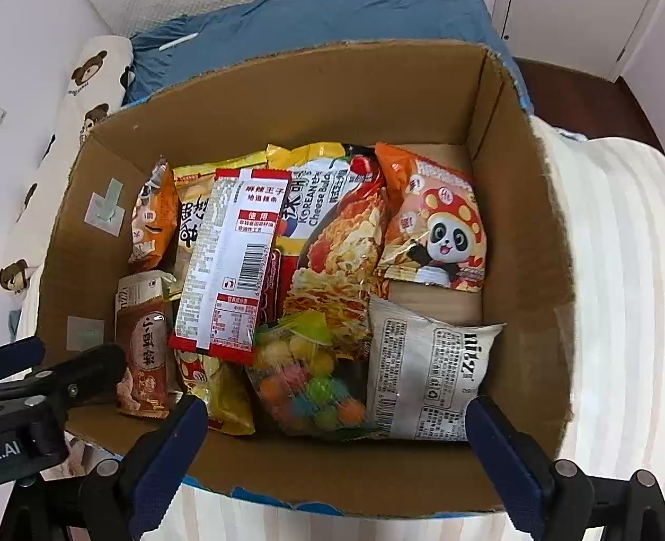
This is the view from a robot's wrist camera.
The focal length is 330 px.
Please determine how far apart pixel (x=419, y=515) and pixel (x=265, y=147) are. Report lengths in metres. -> ~0.278 m
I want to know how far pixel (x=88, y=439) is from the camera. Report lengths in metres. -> ~0.138 m
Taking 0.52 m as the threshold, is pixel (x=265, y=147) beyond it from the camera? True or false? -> False
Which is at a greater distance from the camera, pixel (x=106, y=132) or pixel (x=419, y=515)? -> Pixel (x=106, y=132)
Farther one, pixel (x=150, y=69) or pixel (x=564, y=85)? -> Pixel (x=564, y=85)
